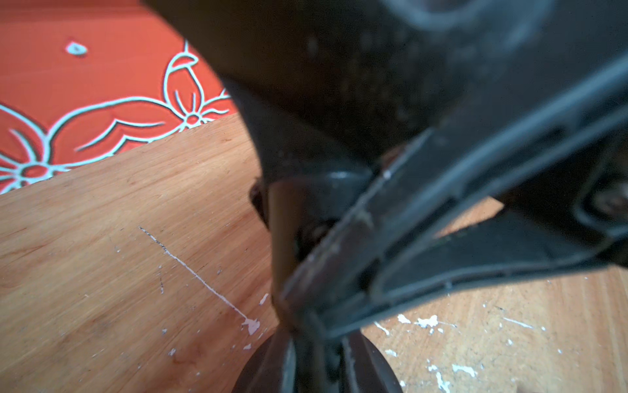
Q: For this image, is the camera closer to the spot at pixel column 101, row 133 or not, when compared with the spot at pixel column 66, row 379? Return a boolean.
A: False
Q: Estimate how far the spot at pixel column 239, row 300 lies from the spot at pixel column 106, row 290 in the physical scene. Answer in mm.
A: 120mm.
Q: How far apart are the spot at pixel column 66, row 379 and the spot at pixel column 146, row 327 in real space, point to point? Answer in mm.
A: 47mm.
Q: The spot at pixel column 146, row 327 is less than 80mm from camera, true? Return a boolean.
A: False
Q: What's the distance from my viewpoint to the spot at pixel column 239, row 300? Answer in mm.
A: 191mm.
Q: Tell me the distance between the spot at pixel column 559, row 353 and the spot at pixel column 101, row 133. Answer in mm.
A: 575mm.
